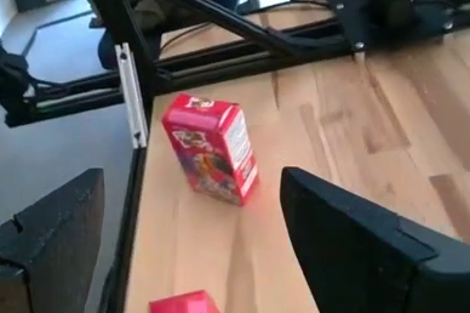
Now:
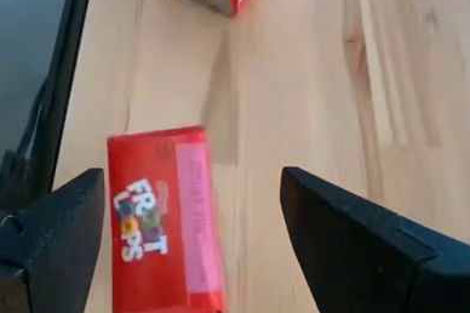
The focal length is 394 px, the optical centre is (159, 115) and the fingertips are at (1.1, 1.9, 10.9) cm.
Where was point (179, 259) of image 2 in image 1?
out of view
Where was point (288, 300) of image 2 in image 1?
out of view
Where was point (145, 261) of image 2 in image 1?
out of view
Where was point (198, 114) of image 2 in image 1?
[223, 284]
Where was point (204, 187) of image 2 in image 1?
out of view
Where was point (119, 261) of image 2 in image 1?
out of view
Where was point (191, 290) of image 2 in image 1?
out of view
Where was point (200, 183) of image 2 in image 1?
out of view
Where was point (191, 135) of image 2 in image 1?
[200, 295]
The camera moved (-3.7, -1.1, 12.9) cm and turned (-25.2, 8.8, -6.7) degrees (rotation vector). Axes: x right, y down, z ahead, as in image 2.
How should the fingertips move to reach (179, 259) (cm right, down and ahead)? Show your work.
In image 1: out of view, so can't triangulate
Depth by eye: about 13.9 cm
Right of the camera = (x - centre x) * depth / focal length = (179 - 159) * 13.9 / 394 = 0.7 cm
Down from the camera = (y - centre y) * depth / focal length = (259 - 115) * 13.9 / 394 = 5.1 cm
Offset = (right, down, depth) - fingertips = (0.7, 5.1, 13.9) - (1.1, 1.9, 10.9) = (-0.4, 3.2, 3.0) cm
Between the fingers? no
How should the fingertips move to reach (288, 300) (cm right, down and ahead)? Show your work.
In image 1: out of view, so can't triangulate
Depth by eye: about 23.8 cm
Right of the camera = (x - centre x) * depth / focal length = (288 - 159) * 23.8 / 394 = 7.8 cm
Down from the camera = (y - centre y) * depth / focal length = (300 - 115) * 23.8 / 394 = 11.2 cm
Offset = (right, down, depth) - fingertips = (7.8, 11.2, 23.8) - (1.1, 1.9, 10.9) = (6.7, 9.3, 12.9) cm
Between the fingers? no
